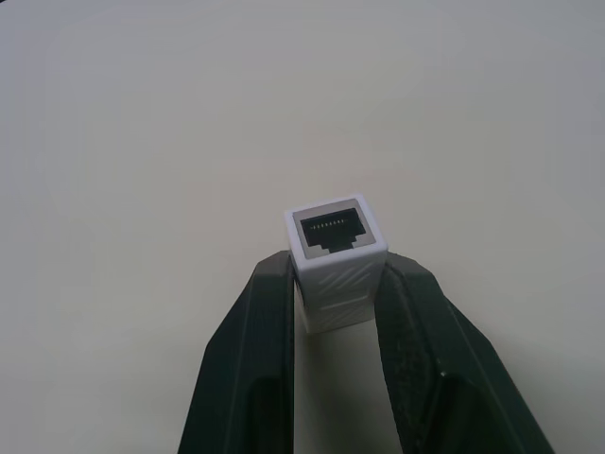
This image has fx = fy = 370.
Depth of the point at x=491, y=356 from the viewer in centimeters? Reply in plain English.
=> The point at x=491, y=356 sits 6.1 centimetres from the camera.
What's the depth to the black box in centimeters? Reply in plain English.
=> I'd need a view that shows the black box, and this one doesn't.
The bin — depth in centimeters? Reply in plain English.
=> I can't tell, because I don't see any bin.
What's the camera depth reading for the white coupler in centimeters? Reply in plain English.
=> The z-distance from the camera to the white coupler is 8.4 centimetres.
